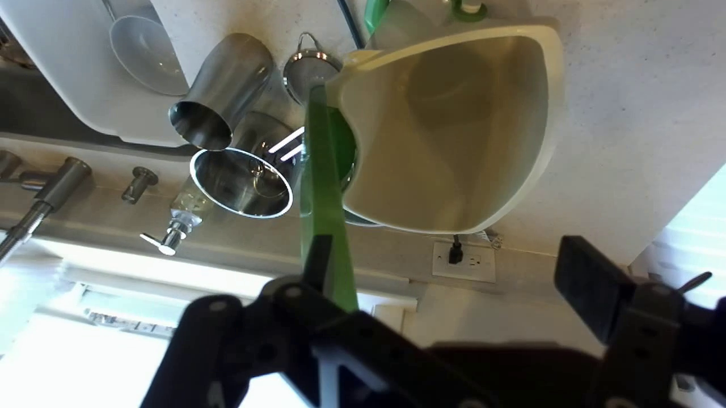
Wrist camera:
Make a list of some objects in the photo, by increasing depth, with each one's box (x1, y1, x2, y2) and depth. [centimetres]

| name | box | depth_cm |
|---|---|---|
| stainless steel cup | [169, 33, 274, 151] | 55.4 |
| white plastic pitcher | [326, 0, 563, 233] | 58.7 |
| small metal strainer | [283, 32, 342, 105] | 59.7 |
| glass soap dispenser | [140, 177, 214, 256] | 76.1 |
| stainless steel cup | [190, 112, 301, 218] | 77.5 |
| black power plug | [448, 235, 463, 264] | 81.7 |
| white power outlet | [432, 242, 496, 283] | 82.1 |
| metal faucet | [0, 157, 91, 267] | 85.3 |

